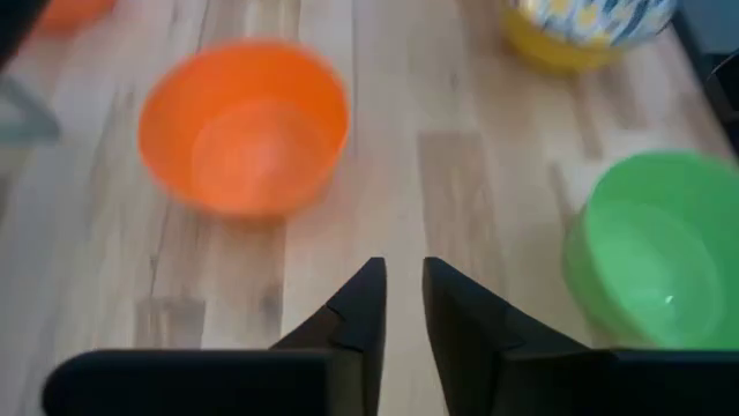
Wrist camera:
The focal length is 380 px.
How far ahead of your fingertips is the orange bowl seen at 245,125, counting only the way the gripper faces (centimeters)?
About 16.6 cm along the axis.
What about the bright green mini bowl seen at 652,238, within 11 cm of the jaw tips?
no
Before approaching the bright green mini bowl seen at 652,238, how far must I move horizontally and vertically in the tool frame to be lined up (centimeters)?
Go 16.9 cm to the right and 4.2 cm down.
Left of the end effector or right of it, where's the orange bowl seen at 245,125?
Confirmed: left.
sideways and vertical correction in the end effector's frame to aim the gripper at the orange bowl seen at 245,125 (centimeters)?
The in-plane displacement from the gripper axis to the orange bowl seen at 245,125 amounts to 9.9 cm to the left and 2.3 cm up.
